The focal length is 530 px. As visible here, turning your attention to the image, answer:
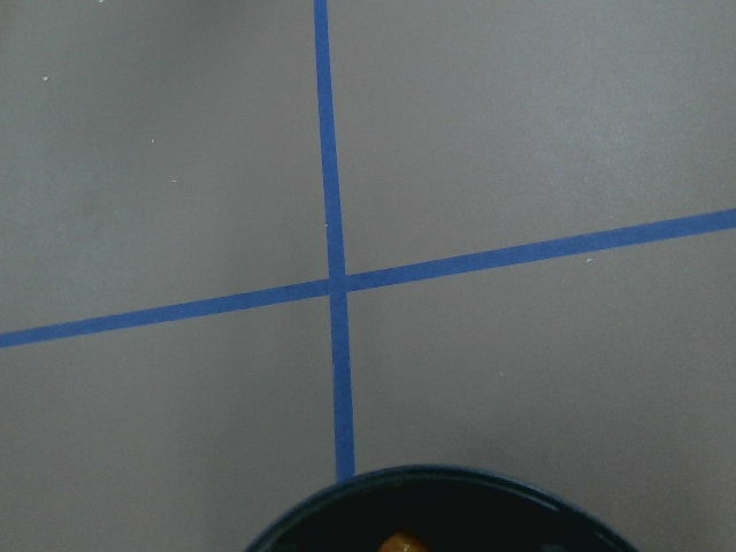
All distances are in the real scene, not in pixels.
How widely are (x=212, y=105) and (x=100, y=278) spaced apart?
141 mm

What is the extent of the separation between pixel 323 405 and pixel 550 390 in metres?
0.113

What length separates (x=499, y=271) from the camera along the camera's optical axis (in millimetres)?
277

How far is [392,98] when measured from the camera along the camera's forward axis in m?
0.335

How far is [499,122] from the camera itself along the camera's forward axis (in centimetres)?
30.8

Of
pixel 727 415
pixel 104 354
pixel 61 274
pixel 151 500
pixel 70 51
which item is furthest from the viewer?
pixel 70 51

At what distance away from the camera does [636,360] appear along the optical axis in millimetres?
245

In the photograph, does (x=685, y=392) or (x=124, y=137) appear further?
(x=124, y=137)

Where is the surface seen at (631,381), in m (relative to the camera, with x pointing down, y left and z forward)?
(0.049, -0.120, 0.242)

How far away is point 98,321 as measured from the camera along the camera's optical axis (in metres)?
0.335

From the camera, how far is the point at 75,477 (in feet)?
0.981

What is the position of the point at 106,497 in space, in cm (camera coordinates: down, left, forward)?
(12.3, 14.4, 29.0)

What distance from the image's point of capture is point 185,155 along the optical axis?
364 mm

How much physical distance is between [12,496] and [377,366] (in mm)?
228

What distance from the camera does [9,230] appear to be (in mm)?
385

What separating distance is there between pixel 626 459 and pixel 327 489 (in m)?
0.135

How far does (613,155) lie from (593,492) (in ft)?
0.556

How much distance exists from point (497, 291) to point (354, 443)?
10.6cm

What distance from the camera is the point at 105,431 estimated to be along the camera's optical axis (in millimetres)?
305

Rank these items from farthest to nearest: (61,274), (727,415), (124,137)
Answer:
(124,137) > (61,274) > (727,415)

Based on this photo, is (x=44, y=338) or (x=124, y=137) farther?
(x=124, y=137)

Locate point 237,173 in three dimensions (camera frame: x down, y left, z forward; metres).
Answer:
(-0.066, 0.085, 0.347)
